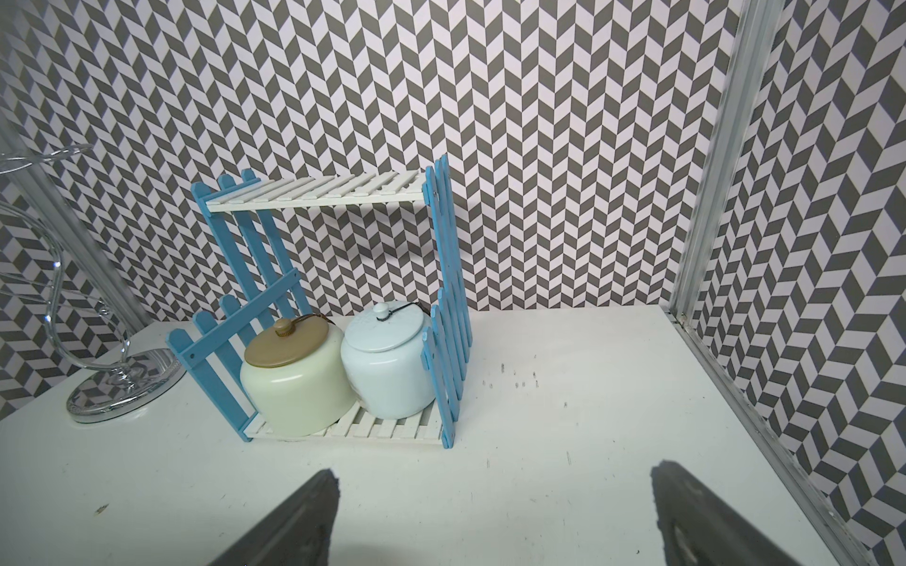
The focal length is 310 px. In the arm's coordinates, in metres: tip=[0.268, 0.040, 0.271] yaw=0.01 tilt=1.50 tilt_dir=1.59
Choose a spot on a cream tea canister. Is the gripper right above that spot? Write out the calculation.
Cream tea canister: at (293, 383)
Spot straight below the gripper: below the picture
Offset right in the picture ≈ -0.238 m
Offset up in the picture ≈ 0.220 m
Picture right, in the arm's axes = (cos(yaw), sin(yaw)) = (cos(0.01), sin(0.01)) = (1.000, 0.010)
Picture up, in the arm's axes = (-sin(yaw), cos(yaw)) = (-0.010, 1.000)
Move = offset right × picture right + offset up × picture up = -0.238 × (1.000, 0.010) + 0.220 × (-0.010, 1.000) = (-0.240, 0.218) m
Goal = tip + move = (0.268, 0.040) + (-0.240, 0.218) = (0.028, 0.258) m
Length of the move = √((-0.240)² + 0.218²) = 0.324 m
Lined up (within 0.02 m)? 0.324 ≥ 0.02, so no
